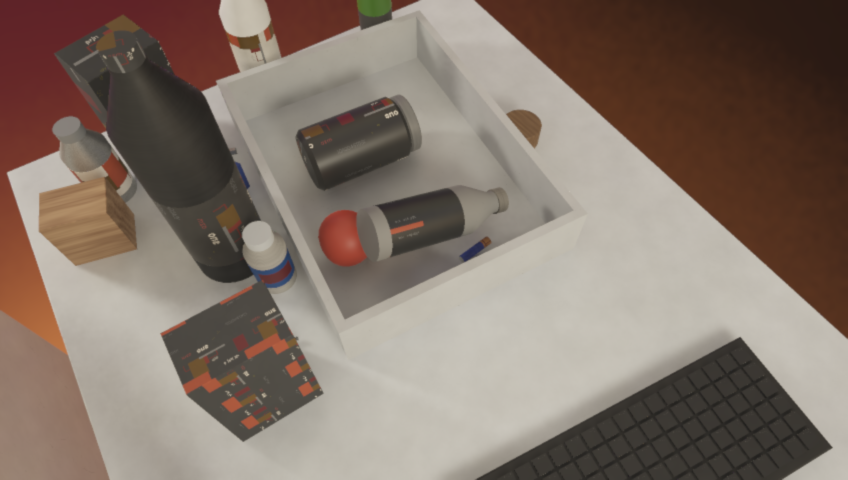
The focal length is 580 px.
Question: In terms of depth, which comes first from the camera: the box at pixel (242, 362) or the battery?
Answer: the box

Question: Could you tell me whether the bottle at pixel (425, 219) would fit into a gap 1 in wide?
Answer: nope

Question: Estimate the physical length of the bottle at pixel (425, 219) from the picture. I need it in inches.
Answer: about 7.1 in

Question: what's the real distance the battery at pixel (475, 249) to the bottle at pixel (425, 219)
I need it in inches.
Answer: about 3.9 in

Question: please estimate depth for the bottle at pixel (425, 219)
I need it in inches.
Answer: about 24.2 in

